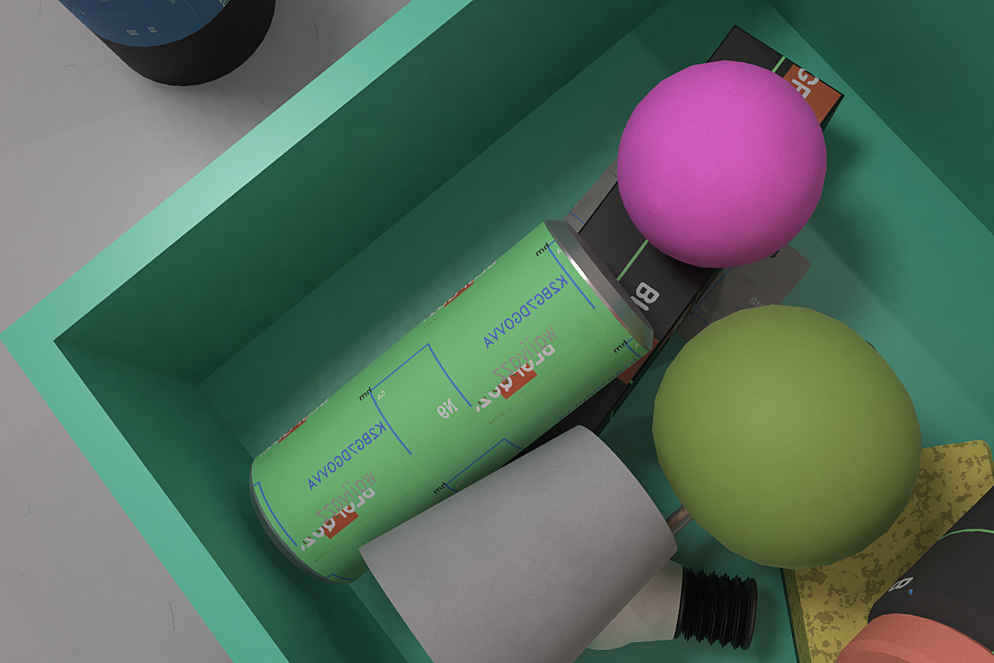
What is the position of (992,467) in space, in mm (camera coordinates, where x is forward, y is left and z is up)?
(368, -168, -46)

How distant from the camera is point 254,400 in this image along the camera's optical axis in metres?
0.43

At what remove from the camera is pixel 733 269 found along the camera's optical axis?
0.42m

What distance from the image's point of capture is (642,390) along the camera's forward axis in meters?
0.42

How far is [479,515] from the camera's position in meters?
0.31

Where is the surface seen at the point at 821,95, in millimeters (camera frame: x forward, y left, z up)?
(388, -116, 85)

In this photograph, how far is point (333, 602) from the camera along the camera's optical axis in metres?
0.38

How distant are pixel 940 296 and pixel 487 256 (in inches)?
6.88

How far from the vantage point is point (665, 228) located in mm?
338

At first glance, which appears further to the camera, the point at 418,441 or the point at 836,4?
the point at 836,4

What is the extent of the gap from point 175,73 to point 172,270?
0.473ft

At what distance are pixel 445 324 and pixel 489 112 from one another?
0.361 feet

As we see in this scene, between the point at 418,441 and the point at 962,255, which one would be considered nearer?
the point at 418,441

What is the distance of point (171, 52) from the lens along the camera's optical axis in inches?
16.79

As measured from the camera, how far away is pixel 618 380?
0.38 meters

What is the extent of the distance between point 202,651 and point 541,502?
182 mm

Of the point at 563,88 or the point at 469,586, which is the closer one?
the point at 469,586
